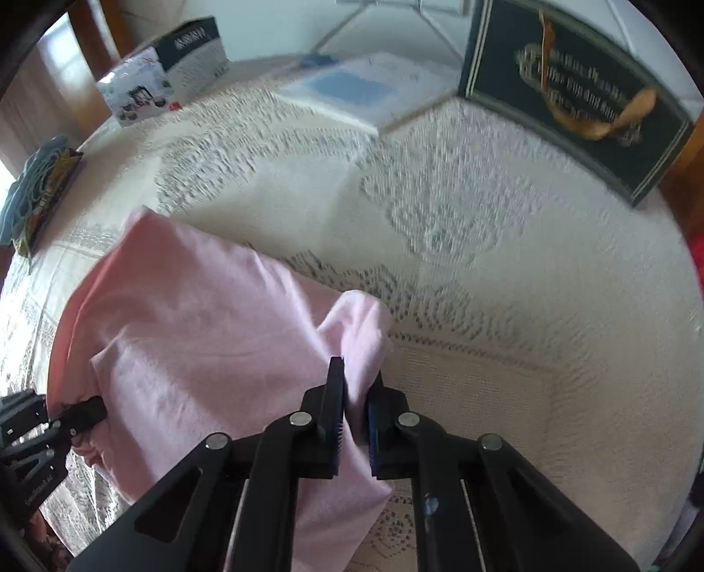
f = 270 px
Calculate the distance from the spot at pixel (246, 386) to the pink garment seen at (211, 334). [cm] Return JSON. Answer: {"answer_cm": 3.7}
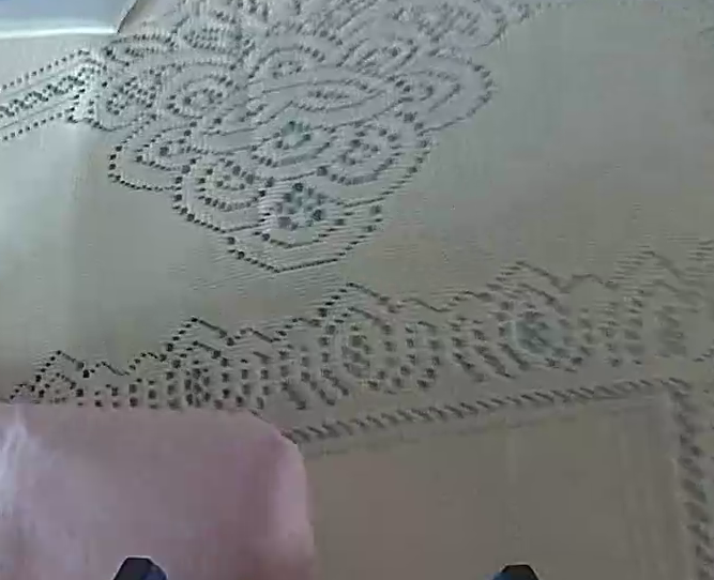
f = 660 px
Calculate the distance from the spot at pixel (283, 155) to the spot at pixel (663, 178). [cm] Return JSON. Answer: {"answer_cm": 11.5}
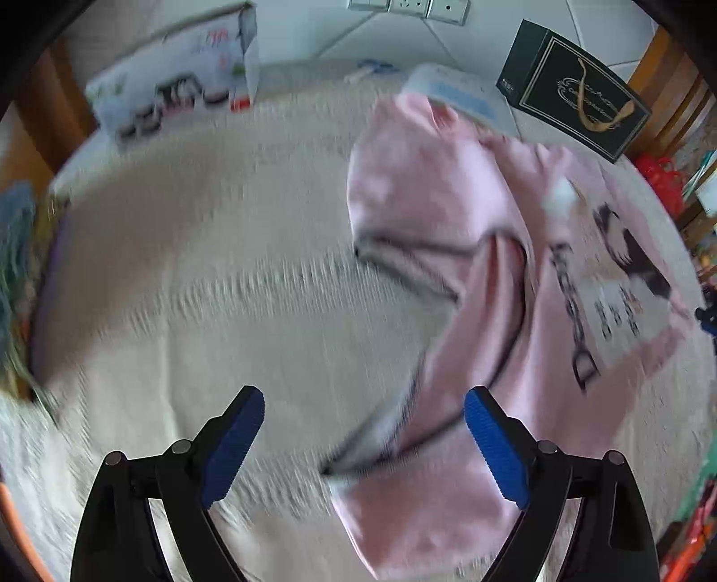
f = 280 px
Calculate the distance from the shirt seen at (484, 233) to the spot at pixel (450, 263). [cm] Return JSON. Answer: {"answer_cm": 4.2}
